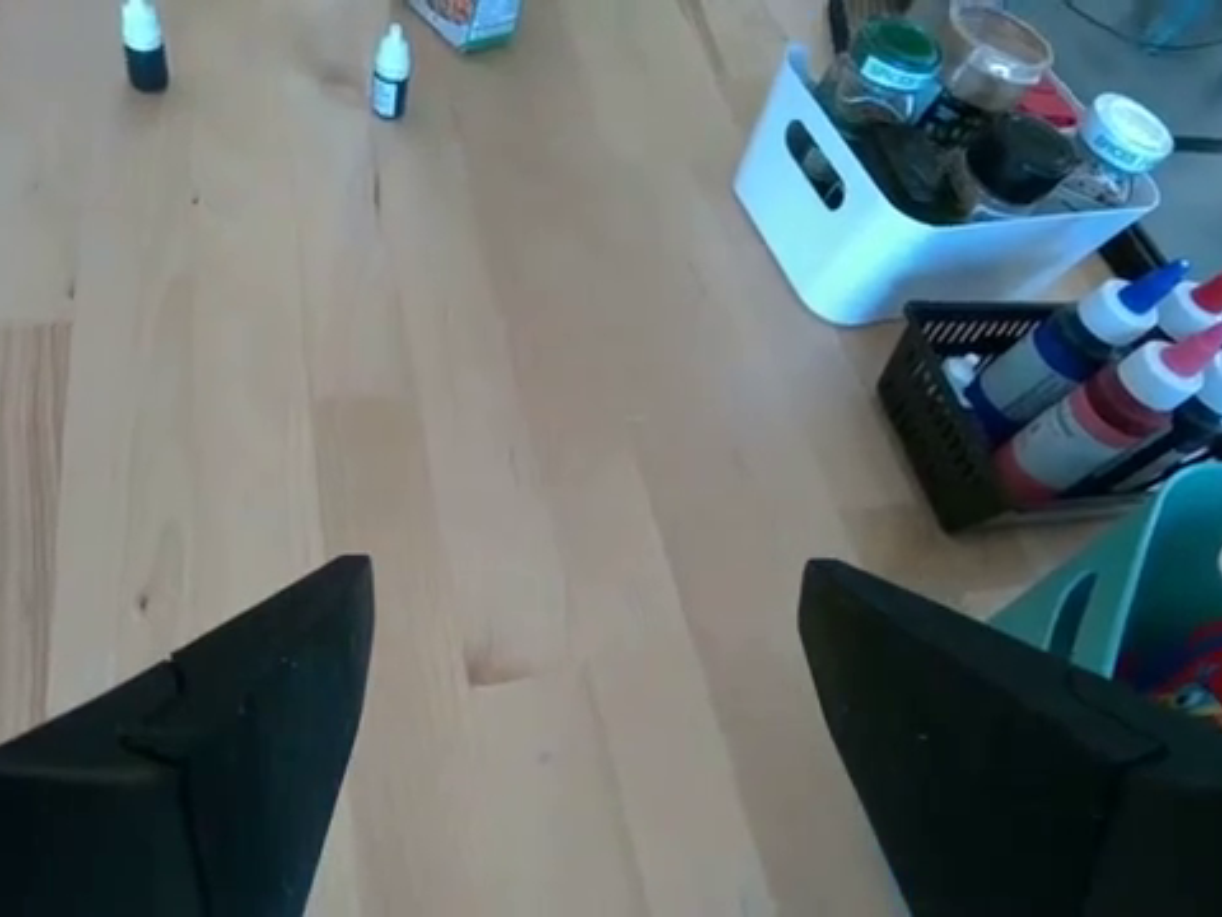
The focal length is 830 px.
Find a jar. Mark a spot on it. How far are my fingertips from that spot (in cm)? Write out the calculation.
Where the fingertips would meet: at (598, 593), depth ≈ 10.9 cm
Jar: at (1123, 138), depth ≈ 40.3 cm
Forward = object depth - fingertip depth = 40.3 - 10.9 = 29.4 cm
Right of the fingertips ≈ 28.8 cm
Down from the fingertips ≈ -17.3 cm
Distance = sqrt(forward^2 + right^2 + down^2) = sqrt(29.4^2 + 28.8^2 + (-17.3)^2) = 44.6 cm
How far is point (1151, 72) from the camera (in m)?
2.71
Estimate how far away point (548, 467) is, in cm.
36.3
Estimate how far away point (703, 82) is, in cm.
54.4
